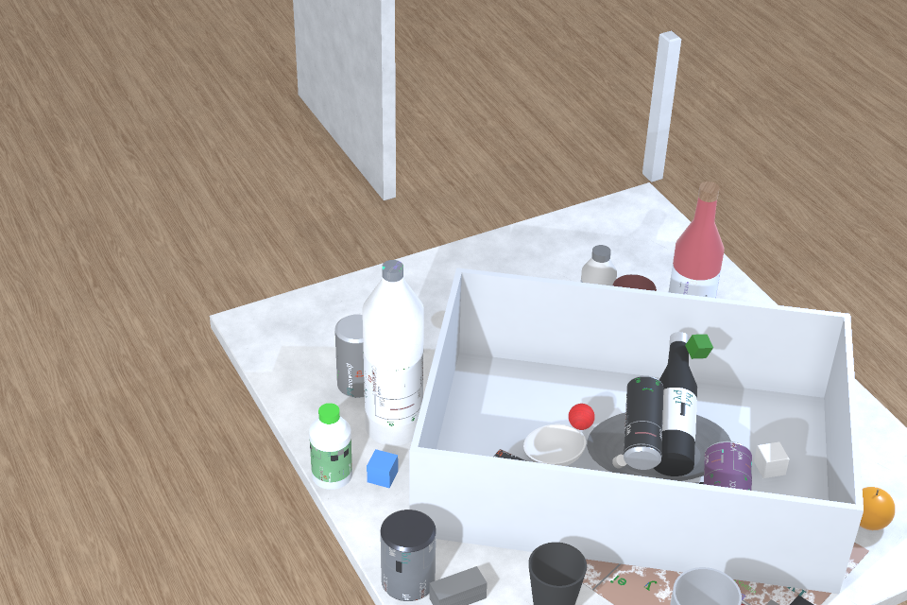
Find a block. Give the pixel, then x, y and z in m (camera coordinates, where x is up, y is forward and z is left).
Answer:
[459,588], at (-0.383, 1.990, -0.008)

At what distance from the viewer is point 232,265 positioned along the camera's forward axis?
3.657m

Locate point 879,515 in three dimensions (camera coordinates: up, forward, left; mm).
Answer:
(-300, 2090, -600)

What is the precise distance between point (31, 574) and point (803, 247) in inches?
79.84

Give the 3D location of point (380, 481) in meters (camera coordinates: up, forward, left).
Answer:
(-0.262, 2.168, 0.107)

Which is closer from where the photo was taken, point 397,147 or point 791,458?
point 791,458

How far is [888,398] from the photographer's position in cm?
333.8

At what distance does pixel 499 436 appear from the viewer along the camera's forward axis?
2.253m

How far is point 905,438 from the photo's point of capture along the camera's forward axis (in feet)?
7.451

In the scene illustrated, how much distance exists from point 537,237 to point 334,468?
0.690 metres

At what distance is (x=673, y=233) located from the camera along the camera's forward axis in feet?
8.713

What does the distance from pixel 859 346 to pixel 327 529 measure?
4.396 ft

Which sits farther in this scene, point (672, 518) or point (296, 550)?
point (296, 550)

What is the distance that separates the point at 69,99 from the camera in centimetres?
421.4

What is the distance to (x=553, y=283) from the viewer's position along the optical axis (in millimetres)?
2272

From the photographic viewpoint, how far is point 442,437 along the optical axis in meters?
2.249

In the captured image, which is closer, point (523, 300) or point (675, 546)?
point (675, 546)

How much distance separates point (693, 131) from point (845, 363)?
2.071 meters
